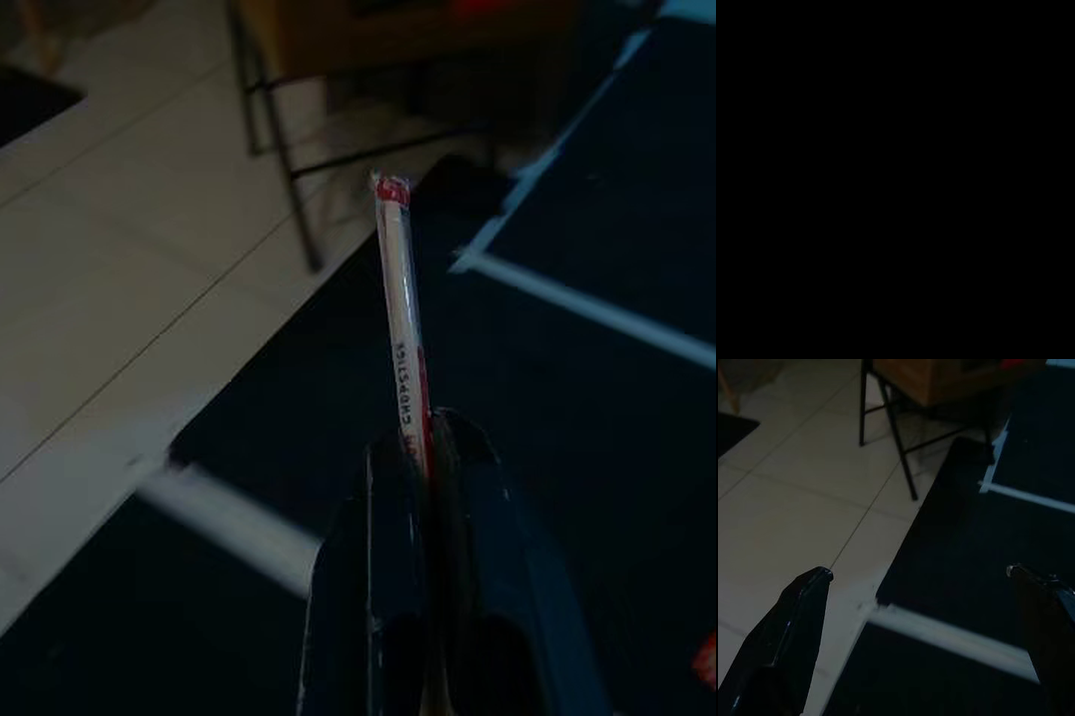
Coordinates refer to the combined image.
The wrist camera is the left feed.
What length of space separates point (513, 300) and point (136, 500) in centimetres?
65.8

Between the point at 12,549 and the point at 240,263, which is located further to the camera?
the point at 240,263

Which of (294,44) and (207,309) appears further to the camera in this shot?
(207,309)

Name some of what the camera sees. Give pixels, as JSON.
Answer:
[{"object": "wrapped straw", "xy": [403, 320]}]

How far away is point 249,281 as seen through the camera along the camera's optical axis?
110.2 centimetres

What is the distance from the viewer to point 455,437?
0.087 m

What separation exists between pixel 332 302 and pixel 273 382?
181 millimetres

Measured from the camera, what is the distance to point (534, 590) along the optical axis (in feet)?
0.227

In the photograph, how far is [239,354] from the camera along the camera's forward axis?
100.0 cm

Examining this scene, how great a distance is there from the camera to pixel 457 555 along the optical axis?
0.235 ft

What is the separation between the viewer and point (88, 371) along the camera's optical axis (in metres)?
1.003

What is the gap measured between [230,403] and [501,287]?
0.488 m

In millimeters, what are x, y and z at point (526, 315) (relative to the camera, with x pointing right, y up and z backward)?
(276, 70, -987)

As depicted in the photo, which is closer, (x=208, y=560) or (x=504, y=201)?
(x=208, y=560)

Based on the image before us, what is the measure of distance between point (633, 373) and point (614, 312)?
124 mm

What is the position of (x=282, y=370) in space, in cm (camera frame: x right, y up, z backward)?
(-11.8, -1.9, -96.4)

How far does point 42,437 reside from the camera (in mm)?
935

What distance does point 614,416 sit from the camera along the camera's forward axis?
867 mm
